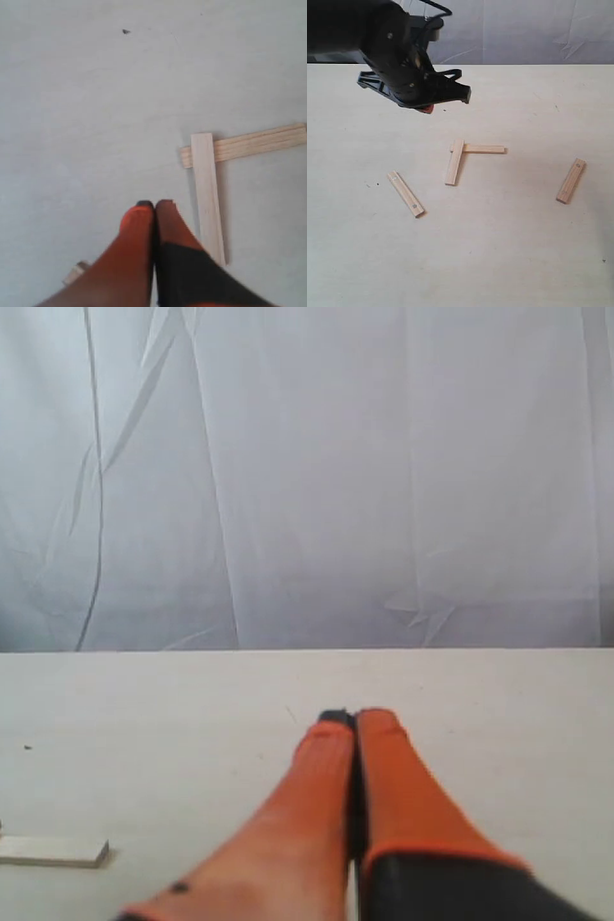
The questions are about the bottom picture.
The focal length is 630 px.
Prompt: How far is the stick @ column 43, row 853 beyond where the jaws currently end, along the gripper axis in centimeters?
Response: 24.7 cm

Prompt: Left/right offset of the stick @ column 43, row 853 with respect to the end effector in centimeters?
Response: 21.4 cm left

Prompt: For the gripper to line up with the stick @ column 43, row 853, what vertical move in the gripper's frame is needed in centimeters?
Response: 25.2 cm down

